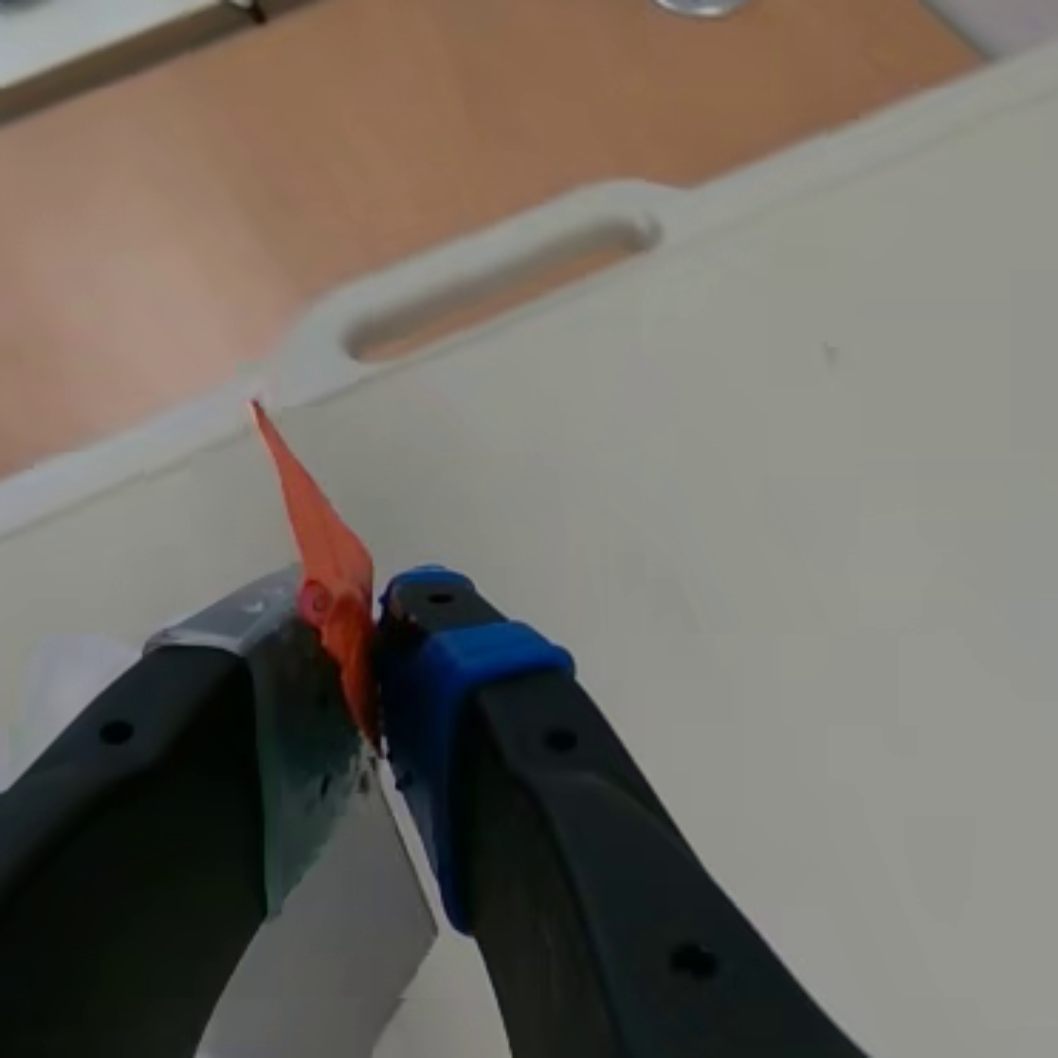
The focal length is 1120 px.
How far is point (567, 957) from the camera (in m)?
0.073
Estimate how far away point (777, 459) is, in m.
0.292
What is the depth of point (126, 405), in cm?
60.8
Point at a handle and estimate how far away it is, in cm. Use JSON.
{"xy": [607, 220], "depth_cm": 34.0}
